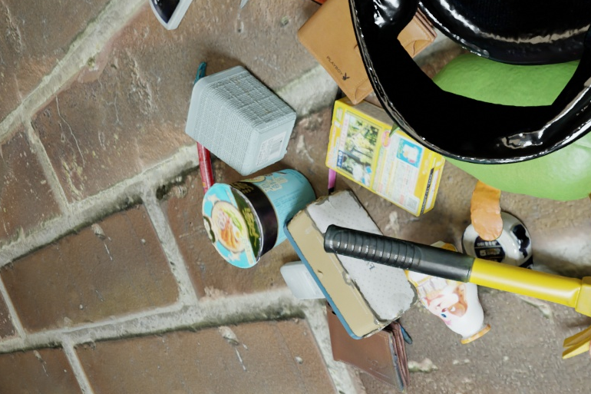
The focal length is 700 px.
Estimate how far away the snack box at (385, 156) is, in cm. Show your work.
Edge pixels: (330, 125), (438, 184)
Real size ≈ 13.8 cm
Size in the image = √((438 - 330)² + (184 - 125)²) = 123 px
Depth = focal length × real size / size in the image = 700 × 13.8 / 123 = 78.5 cm
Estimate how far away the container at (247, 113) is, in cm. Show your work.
Edge pixels: (194, 83), (285, 154)
Real size ≈ 14.8 cm
Size in the image = √((285 - 194)² + (154 - 83)²) = 115 px
Depth = focal length × real size / size in the image = 700 × 14.8 / 115 = 90.1 cm
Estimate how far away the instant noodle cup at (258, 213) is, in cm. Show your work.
Edge pixels: (202, 199), (315, 199)
Real size ≈ 14.5 cm
Size in the image = 315 - 202 = 113 px
Depth = focal length × real size / size in the image = 700 × 14.5 / 113 = 89.8 cm
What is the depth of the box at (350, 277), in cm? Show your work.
Edge pixels: (311, 203), (390, 323)
Real size ≈ 17.2 cm
Size in the image = √((390 - 311)² + (323 - 203)²) = 144 px
Depth = focal length × real size / size in the image = 700 × 17.2 / 144 = 83.6 cm
